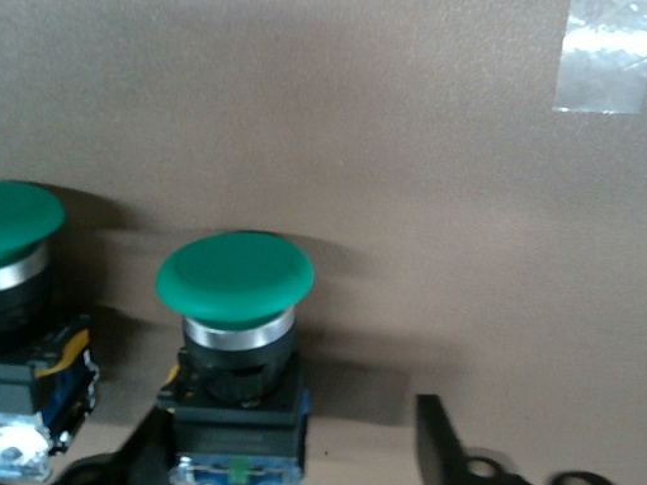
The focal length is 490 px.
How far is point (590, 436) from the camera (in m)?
0.165
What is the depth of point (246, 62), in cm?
12.5
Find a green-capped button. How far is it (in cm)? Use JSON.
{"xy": [234, 279], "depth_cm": 12.0}
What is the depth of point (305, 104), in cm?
12.9
